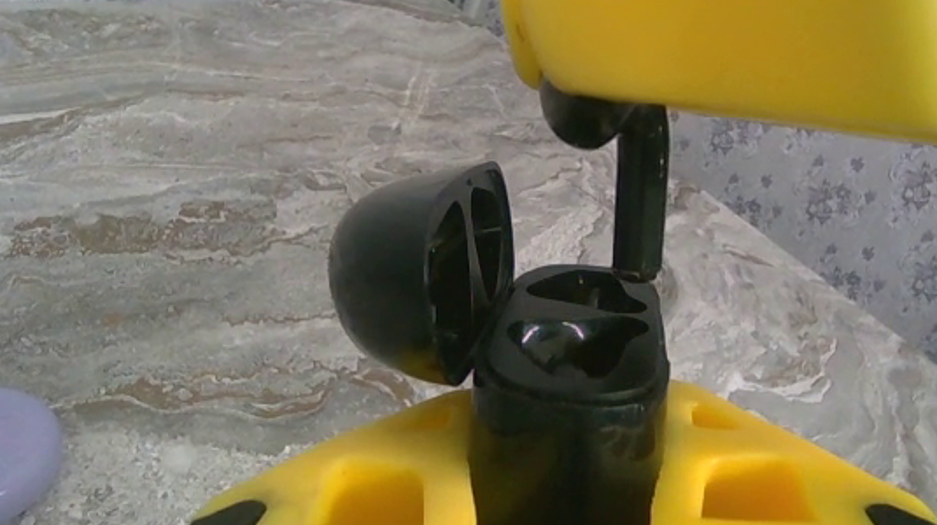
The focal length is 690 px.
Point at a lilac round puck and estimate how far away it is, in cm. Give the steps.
Location: (23, 448)
Edge pixels: (22, 394), (22, 511)
Apparent span = 511 - 394 = 117 px
True span ≈ 3.9 cm
Depth = focal length × true span / apparent span = 690 × 3.9 / 117 = 23.0 cm
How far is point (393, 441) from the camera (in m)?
0.071
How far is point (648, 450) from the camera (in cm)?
6.5
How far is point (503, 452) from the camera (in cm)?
6.4
